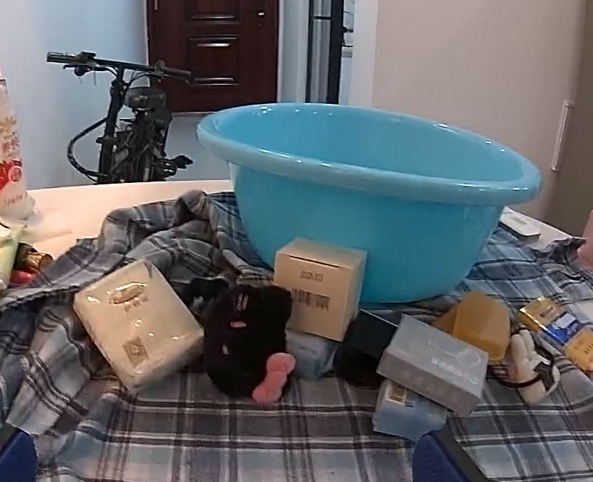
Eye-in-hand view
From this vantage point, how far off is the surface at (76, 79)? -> The camera is 186cm from the surface at (76, 79).
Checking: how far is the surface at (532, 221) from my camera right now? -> I'd estimate 60cm.
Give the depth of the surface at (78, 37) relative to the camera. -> Somewhere near 185cm.
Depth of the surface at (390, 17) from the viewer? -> The surface at (390, 17) sits about 146cm away.
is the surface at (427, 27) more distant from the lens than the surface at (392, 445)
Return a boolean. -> true
